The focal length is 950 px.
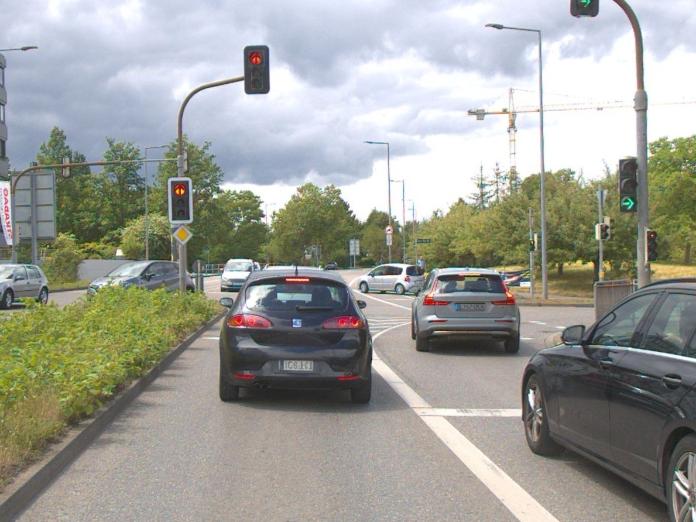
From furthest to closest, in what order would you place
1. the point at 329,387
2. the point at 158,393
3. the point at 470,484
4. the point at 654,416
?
1. the point at 158,393
2. the point at 329,387
3. the point at 470,484
4. the point at 654,416

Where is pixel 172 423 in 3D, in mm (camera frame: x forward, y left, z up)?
(9097, 1705, -1509)

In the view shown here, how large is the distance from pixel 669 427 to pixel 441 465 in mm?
2251

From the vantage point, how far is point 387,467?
736 cm

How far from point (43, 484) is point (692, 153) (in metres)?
71.1

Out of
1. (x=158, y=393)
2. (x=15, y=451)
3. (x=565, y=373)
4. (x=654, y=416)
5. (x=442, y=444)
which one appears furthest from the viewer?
(x=158, y=393)

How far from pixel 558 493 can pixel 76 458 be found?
3589 millimetres

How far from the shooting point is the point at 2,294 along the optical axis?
98.7 ft

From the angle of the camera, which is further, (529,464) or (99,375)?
(99,375)

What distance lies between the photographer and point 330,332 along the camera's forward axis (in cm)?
1017

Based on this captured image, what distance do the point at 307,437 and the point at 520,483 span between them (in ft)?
7.30

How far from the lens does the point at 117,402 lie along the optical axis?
30.9 feet

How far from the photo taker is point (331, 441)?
8385mm

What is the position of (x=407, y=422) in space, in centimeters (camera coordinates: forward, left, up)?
(946, -59, -154)

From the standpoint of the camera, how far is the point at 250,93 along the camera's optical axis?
2375 centimetres

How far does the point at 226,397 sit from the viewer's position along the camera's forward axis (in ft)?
35.1

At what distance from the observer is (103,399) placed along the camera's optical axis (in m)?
9.10

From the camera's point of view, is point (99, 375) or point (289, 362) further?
point (289, 362)

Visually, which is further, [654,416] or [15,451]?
[15,451]

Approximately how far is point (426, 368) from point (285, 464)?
7.37m

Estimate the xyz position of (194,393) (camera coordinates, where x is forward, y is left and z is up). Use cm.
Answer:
(1119, 183, -151)

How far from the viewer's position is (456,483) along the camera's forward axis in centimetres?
684

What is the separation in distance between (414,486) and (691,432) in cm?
207
